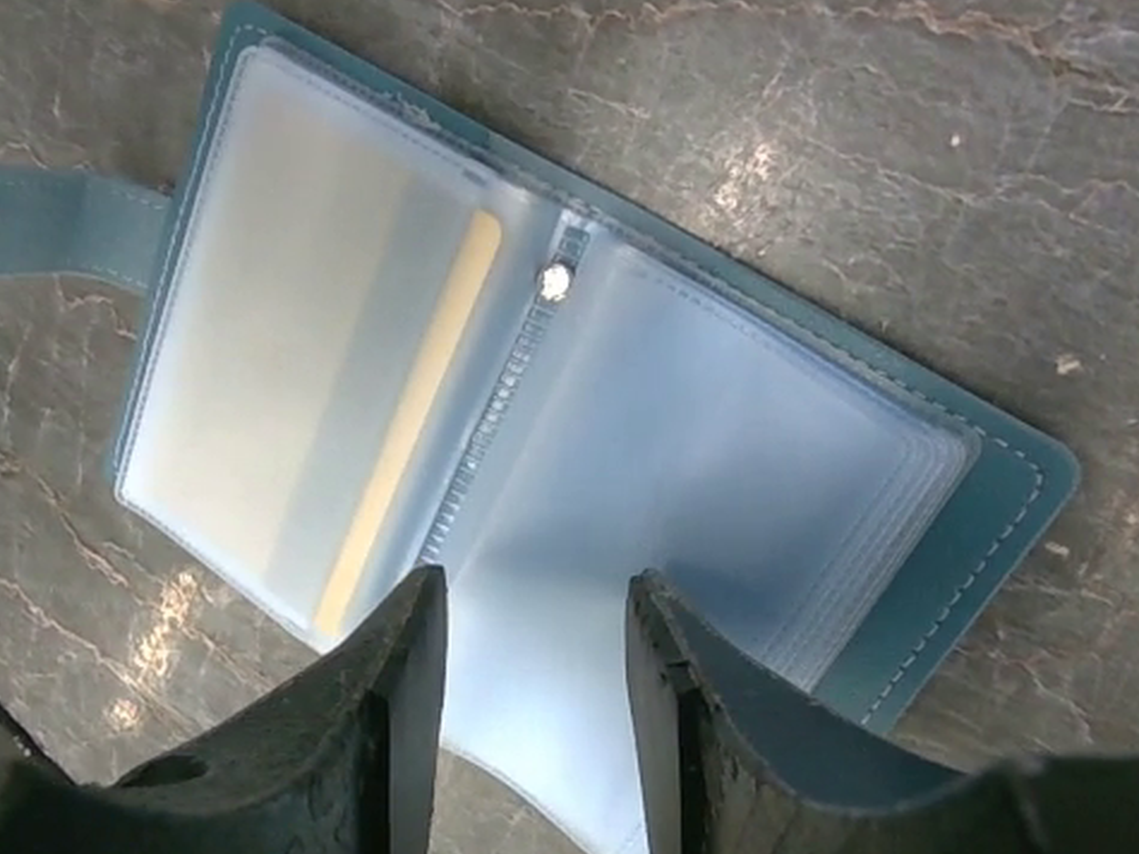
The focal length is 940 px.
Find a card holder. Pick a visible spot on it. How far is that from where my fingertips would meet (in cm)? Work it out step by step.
Where the fingertips would meet: at (534, 592), depth ≈ 14.9 cm
Card holder: at (425, 346), depth ≈ 16.2 cm
Ahead = object depth − fingertip depth = 16.2 − 14.9 = 1.3 cm
Right of the fingertips ≈ -1.9 cm
Down from the fingertips ≈ -4.1 cm
Total distance = √(ahead² + right² + down²) = √(1.3² + (-1.9)² + (-4.1)²) = 4.7 cm
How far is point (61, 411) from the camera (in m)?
0.22
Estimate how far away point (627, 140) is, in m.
0.15
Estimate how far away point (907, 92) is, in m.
0.13
